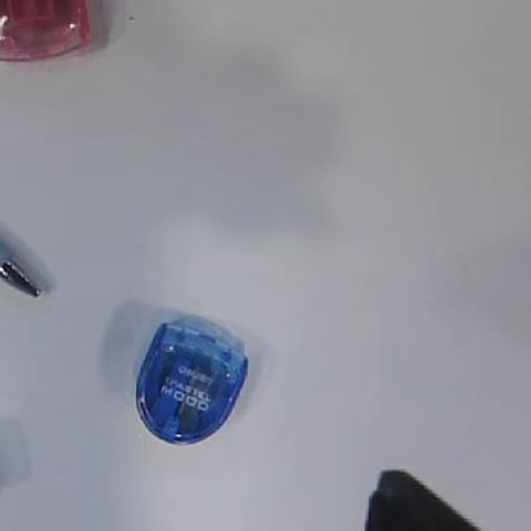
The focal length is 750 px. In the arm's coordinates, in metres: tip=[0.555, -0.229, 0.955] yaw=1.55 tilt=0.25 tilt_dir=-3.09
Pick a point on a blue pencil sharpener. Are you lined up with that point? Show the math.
Blue pencil sharpener: pixel (190, 381)
Where the gripper would land: (170, 333)
Error right in the image ~ 0.006 m
Error up in the image ~ -0.017 m
Image right, in the arm's axes = (cos(yaw), sin(yaw)) = (cos(1.55), sin(1.55)) = (0.021, 1.000)
Image up, in the arm's axes = (-sin(yaw), cos(yaw)) = (-1.000, 0.021)
Move = error right * image right + error up * image up = 0.006 * (0.021, 1.000) + (-0.017) * (-1.000, 0.021) = (0.017, 0.006) m
Goal = tip + move = (0.555, -0.229) + (0.017, 0.006) = (0.572, -0.223) m
Length of the move = sqrt(0.017**2 + 0.006**2) = 0.018 m
Lined up (within 0.02 m)? 0.018 < 0.02, so yes
